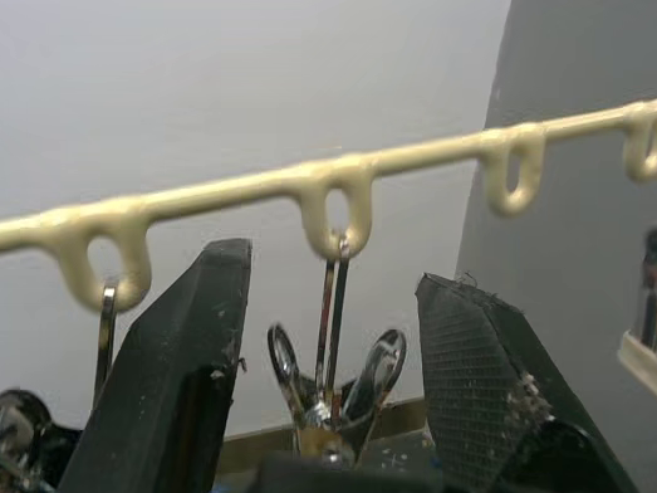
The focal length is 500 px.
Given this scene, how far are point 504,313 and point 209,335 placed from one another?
4.8 centimetres

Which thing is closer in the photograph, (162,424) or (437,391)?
(162,424)

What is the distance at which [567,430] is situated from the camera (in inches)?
2.50

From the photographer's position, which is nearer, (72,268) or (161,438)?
(161,438)

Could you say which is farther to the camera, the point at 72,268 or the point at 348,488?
the point at 72,268

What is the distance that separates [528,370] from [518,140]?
0.054 m

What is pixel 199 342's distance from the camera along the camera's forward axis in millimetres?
67

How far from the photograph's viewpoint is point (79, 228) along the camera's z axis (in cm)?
9.0

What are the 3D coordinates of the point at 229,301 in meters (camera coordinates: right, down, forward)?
(-0.015, 0.008, 0.076)

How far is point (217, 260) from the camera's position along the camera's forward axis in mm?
88

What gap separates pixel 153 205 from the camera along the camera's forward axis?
0.100 m

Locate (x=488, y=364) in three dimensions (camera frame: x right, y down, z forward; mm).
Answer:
(24, 18, 76)

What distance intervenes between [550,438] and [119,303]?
8.7 cm

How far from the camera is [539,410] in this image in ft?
0.213

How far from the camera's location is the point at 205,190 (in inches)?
4.21

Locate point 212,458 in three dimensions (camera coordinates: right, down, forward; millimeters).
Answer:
(-15, 28, 65)

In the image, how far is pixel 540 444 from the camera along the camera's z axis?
0.064 meters

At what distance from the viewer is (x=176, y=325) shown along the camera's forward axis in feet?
0.229

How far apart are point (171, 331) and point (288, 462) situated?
2.9 centimetres
